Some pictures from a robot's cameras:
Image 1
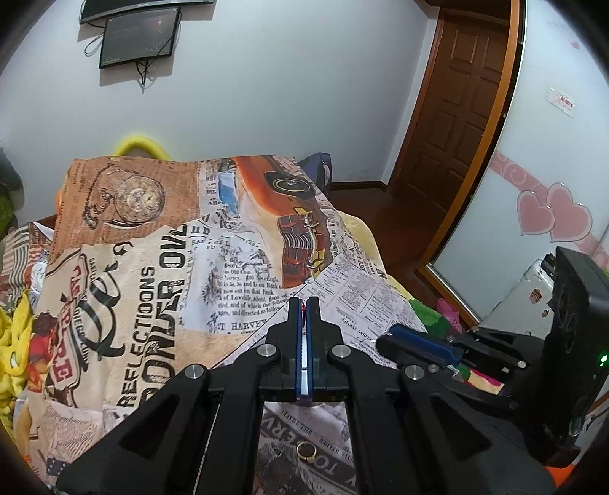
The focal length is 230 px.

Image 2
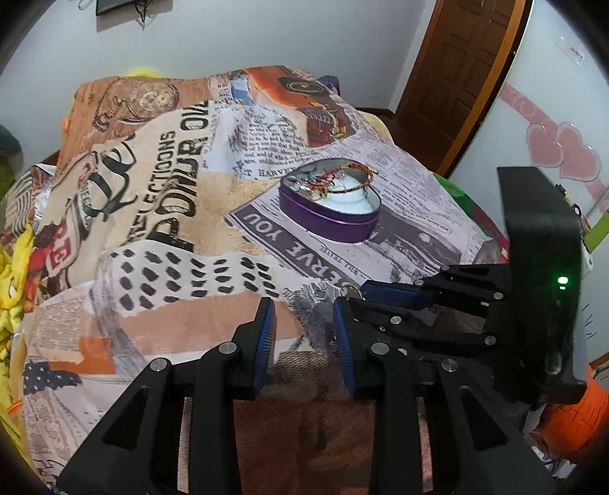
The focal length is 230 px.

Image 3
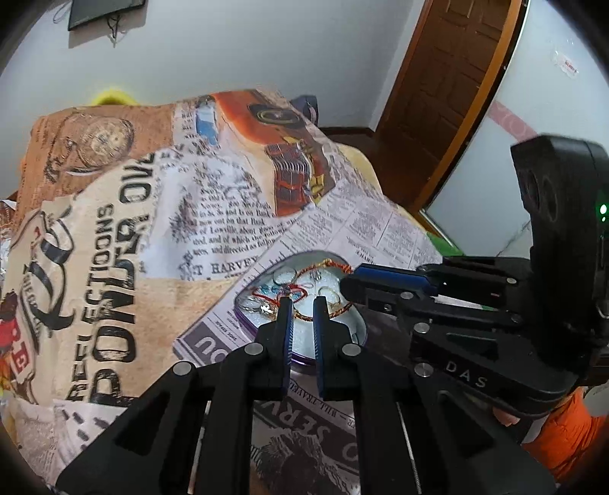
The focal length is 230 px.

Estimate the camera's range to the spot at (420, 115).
1.50 metres
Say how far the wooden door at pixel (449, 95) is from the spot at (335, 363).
1.94 metres
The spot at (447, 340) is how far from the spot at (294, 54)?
1.57 metres
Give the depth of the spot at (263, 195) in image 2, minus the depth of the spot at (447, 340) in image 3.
0.17 metres
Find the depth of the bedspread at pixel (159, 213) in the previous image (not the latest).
0.16 metres
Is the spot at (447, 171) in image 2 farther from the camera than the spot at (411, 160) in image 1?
nope
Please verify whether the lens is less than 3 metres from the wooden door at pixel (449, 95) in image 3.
yep
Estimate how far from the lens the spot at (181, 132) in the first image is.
1.05 metres
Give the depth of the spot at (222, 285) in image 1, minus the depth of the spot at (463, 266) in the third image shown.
0.17 metres
